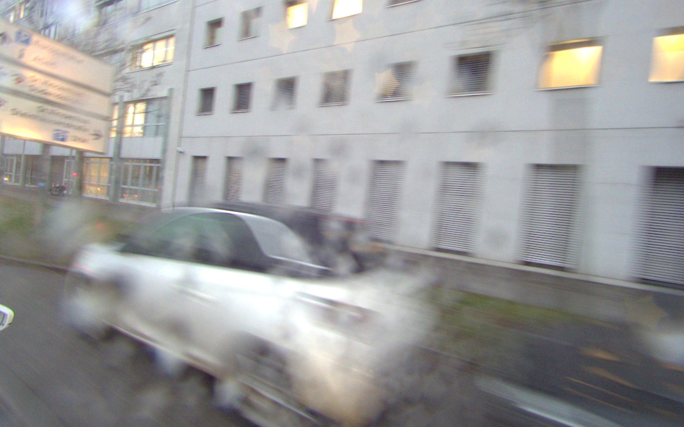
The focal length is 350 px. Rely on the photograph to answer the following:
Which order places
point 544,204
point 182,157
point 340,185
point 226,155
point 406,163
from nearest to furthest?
point 544,204, point 406,163, point 340,185, point 226,155, point 182,157

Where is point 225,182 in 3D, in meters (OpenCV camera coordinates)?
(-5.90, -1.97, 17.56)

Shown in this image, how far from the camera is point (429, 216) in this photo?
39.4ft

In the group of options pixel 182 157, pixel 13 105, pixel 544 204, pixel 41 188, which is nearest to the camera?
pixel 13 105

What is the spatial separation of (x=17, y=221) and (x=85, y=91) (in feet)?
13.0

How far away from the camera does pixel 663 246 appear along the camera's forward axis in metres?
9.39

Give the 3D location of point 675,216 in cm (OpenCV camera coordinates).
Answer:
(874, -18, 926)

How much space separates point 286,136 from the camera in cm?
1549

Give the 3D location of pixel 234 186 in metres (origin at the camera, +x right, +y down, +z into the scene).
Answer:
(-5.36, -1.70, 17.26)

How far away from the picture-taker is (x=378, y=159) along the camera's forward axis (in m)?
13.1

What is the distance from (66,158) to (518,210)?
1253 inches

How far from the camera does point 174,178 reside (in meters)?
19.5

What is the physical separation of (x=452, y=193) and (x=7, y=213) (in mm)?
15151

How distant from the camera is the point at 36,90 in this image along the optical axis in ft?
28.4

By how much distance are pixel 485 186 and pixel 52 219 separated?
44.4 feet

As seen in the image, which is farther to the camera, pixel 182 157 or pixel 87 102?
pixel 182 157

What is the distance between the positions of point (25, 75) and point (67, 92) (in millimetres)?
856

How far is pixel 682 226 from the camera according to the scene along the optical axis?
9161 millimetres

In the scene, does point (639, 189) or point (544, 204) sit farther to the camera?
point (544, 204)

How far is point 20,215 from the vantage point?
11.7 meters

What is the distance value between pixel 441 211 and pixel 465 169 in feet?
5.13

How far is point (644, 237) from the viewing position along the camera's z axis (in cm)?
957

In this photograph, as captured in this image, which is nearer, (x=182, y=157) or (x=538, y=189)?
(x=538, y=189)
